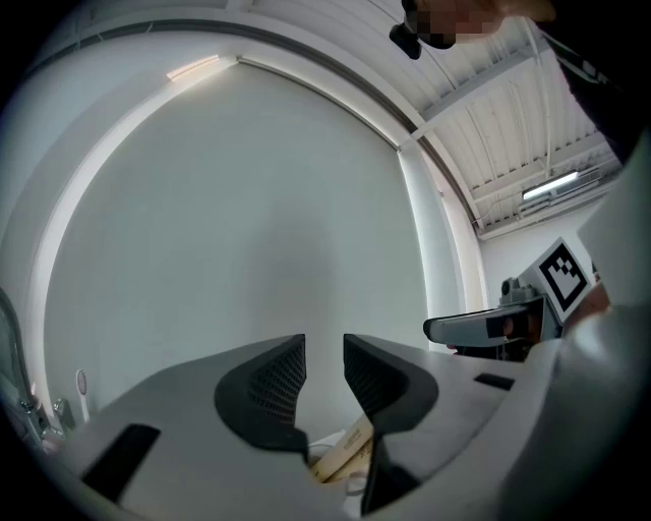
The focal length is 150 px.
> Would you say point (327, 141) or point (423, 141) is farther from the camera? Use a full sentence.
As for point (327, 141) and point (423, 141), the farther away is point (423, 141).
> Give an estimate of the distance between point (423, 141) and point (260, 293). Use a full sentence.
distance from point (423, 141) to point (260, 293) is roughly 212.6 cm
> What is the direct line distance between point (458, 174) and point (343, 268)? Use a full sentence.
The distance of point (458, 174) from point (343, 268) is about 237.7 cm.
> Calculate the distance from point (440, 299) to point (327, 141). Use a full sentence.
Point (327, 141) lies at a distance from point (440, 299) of about 111.8 cm.
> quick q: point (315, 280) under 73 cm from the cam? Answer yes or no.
Yes
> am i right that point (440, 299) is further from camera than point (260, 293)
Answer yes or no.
Yes
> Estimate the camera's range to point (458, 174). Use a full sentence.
Seen from the camera, point (458, 174) lies at a depth of 155.7 cm.
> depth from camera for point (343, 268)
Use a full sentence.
In camera coordinates, point (343, 268) has a depth of 52.7 cm.
